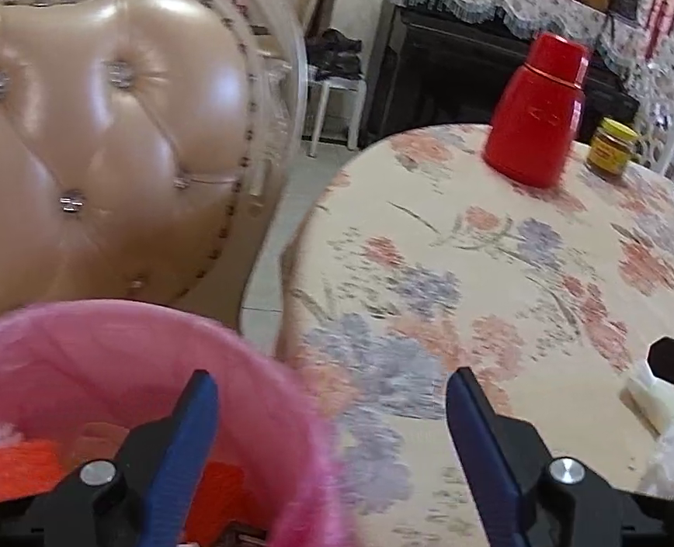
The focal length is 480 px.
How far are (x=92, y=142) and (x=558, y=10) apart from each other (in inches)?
103.36

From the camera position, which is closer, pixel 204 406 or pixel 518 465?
pixel 518 465

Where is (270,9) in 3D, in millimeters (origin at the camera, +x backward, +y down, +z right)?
(-458, -284, -71)

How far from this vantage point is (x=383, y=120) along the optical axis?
2.401 m

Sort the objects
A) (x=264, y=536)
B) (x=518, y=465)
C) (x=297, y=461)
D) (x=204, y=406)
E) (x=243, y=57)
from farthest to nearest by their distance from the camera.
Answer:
(x=243, y=57)
(x=264, y=536)
(x=297, y=461)
(x=204, y=406)
(x=518, y=465)

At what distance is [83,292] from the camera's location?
0.436 metres

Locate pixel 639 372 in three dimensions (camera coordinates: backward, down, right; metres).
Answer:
(-0.340, 0.085, 0.255)

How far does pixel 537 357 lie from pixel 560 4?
8.362 feet

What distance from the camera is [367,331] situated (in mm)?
362

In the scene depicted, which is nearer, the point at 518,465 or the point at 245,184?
the point at 518,465

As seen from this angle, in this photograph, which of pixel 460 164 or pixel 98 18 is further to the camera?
pixel 460 164

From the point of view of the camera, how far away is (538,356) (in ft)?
1.234

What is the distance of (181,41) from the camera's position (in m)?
0.409

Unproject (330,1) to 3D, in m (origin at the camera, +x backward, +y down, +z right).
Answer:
(-2.414, -1.542, -0.035)

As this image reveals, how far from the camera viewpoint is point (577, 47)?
0.590 meters

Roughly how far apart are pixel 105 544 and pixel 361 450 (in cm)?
22.8

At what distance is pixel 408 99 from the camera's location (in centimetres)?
232.7

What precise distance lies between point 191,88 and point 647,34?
290.6cm

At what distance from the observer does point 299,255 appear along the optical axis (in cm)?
43.2

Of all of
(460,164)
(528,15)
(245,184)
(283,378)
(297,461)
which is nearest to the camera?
(297,461)

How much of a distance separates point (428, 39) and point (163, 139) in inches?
79.89

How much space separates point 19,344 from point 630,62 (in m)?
3.151

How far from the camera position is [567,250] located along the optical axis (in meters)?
0.546
